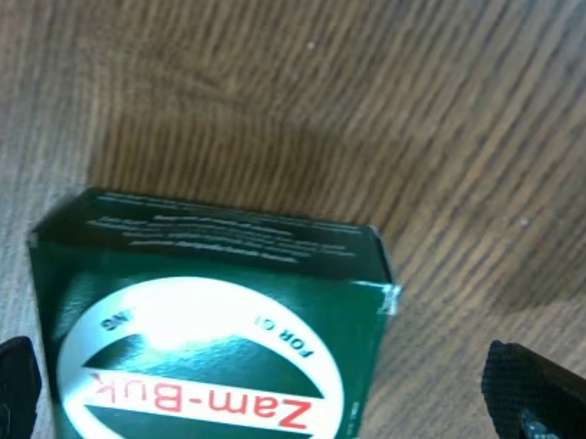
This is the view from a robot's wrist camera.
From the wrist cam's viewpoint, getting the tool on the dark green ointment box at 214,307 means going up.
The distance from the camera to the dark green ointment box at 214,307 is 8 centimeters.
Relative to the jaws, the side-to-side position of the dark green ointment box at 214,307 is 1 centimeter left.
